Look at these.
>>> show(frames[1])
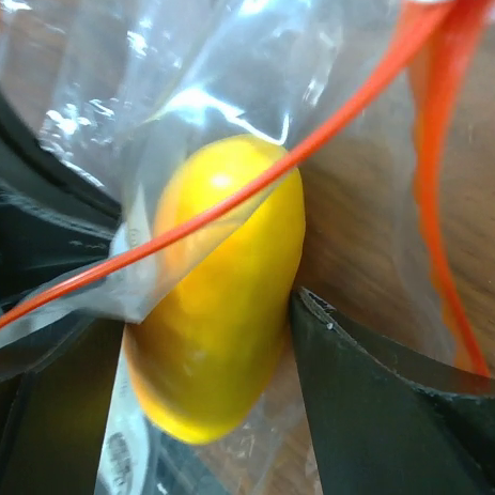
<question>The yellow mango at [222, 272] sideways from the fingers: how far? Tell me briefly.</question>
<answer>Estimate: 5 mm right.</answer>
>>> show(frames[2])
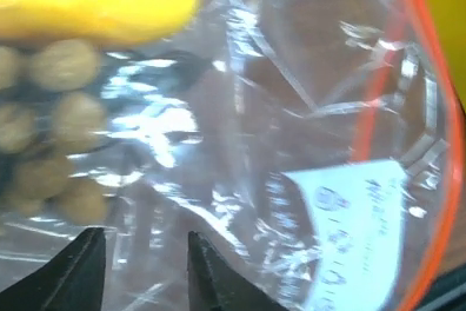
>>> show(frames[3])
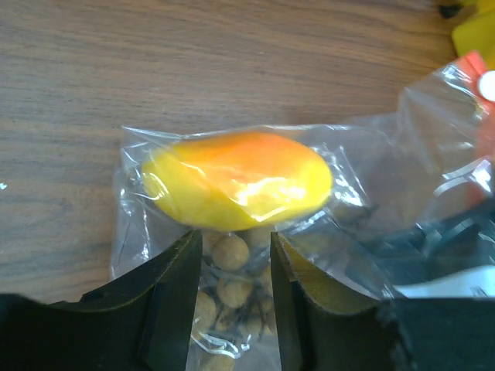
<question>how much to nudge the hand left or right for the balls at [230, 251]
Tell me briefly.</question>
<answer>6 mm left or so.</answer>
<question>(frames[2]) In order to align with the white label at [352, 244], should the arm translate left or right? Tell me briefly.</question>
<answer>Right, judging by the image.</answer>
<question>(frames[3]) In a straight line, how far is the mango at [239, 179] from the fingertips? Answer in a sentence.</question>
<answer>The gap is 33 mm.</answer>
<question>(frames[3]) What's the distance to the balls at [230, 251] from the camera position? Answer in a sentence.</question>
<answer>The depth is 206 mm.</answer>
